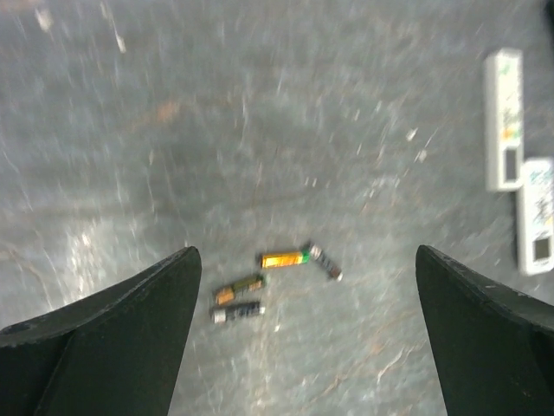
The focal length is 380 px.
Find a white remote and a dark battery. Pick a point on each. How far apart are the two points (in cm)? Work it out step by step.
White remote: at (536, 194), depth ≈ 42.2 cm
Dark battery: at (233, 312), depth ≈ 30.6 cm
Offset in the image plane ≈ 33.5 cm
Depth offset = 42.2 - 30.6 = 11.6 cm
Distance = √(offset in the image plane² + depth offset²) = √(33.5² + 11.6²) = 35.5 cm
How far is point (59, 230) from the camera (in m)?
0.26
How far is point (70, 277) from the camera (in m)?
0.26
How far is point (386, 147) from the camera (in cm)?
36.5
